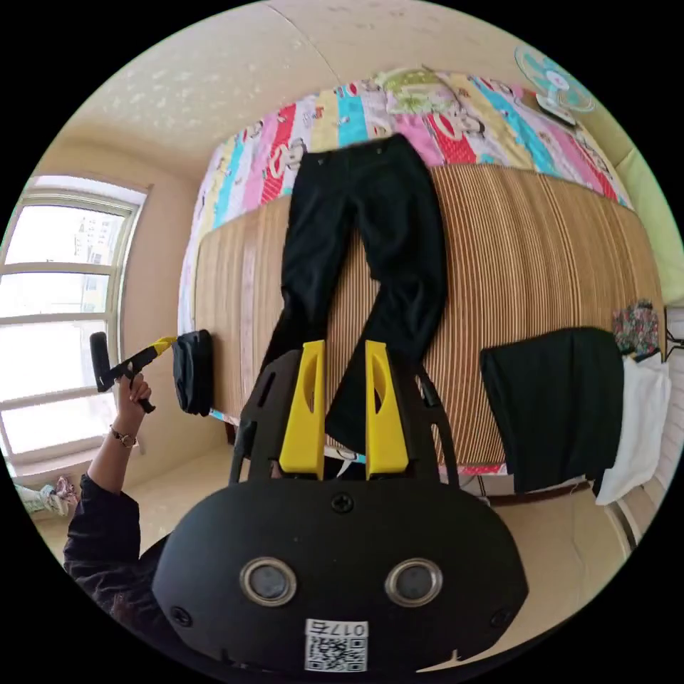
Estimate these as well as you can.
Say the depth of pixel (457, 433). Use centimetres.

Around 36.0 cm.

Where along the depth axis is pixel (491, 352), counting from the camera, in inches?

12.4 in or so.

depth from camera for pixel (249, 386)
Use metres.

The depth is 0.589 m.

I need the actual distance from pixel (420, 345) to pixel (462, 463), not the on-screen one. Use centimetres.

My estimate is 27.8 cm.

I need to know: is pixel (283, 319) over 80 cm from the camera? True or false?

False

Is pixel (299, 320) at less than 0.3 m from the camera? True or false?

False

